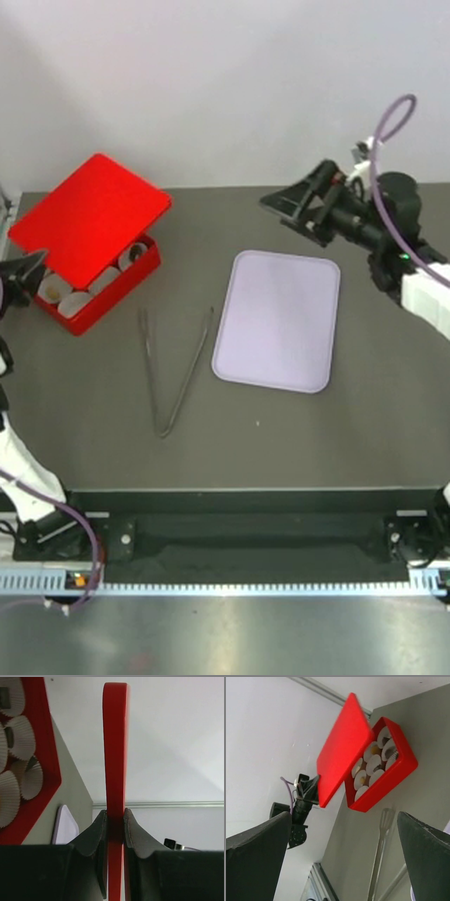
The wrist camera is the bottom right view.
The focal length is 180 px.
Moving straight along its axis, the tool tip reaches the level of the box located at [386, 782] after 25.5 cm.
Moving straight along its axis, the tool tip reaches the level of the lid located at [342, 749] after 27.6 cm.
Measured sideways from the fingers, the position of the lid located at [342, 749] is 1.0 cm left.
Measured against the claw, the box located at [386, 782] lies right.
